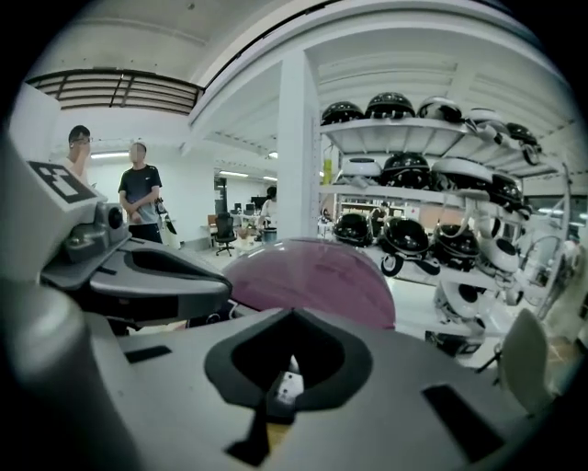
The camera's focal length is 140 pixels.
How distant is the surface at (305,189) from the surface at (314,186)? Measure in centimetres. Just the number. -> 7.7
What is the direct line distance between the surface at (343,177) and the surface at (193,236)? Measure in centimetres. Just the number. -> 419.0
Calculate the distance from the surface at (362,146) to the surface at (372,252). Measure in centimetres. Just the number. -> 90.0
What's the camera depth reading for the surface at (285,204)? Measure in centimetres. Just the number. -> 93.9
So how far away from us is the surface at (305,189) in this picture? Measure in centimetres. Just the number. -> 88.7
